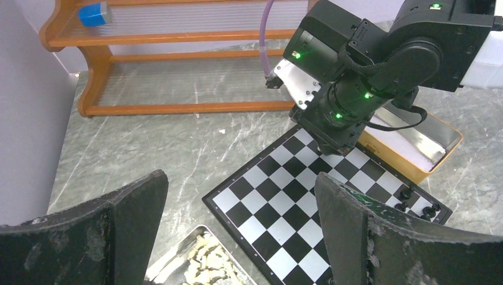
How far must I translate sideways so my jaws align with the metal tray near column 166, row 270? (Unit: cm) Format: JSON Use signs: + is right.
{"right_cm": -11.8}

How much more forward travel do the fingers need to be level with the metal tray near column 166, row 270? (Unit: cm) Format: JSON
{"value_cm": 1.1}

